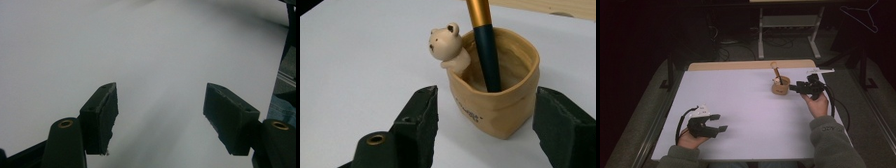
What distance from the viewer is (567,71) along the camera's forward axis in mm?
219

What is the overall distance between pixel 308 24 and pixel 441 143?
0.46 meters

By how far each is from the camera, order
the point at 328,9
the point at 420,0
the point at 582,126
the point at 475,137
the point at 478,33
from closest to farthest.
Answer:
the point at 582,126 → the point at 478,33 → the point at 475,137 → the point at 420,0 → the point at 328,9

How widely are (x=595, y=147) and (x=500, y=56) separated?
0.465 ft

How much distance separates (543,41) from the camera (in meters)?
0.26

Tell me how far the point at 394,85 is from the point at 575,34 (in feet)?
0.79

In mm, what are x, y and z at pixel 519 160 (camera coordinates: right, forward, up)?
(63, 179, -68)

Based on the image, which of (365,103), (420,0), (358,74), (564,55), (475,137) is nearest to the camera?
(475,137)

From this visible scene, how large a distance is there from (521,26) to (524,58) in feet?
0.44

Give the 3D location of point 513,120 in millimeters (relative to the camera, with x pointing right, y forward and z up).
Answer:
(55, 171, -30)

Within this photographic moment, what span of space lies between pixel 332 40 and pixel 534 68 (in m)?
0.40

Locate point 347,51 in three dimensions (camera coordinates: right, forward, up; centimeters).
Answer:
(-17.2, 37.8, 5.6)

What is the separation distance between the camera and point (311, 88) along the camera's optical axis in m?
0.35

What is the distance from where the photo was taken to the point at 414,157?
73 mm

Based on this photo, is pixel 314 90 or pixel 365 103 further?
pixel 314 90

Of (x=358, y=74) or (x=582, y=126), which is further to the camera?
(x=358, y=74)

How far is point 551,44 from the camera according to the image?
24.9 centimetres

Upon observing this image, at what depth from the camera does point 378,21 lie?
0.41 metres

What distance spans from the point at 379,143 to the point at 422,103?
0.078 feet

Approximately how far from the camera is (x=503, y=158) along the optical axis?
185 mm

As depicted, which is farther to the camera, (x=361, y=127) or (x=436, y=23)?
(x=436, y=23)

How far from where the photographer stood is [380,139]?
69 mm

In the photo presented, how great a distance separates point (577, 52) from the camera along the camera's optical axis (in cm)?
23.0
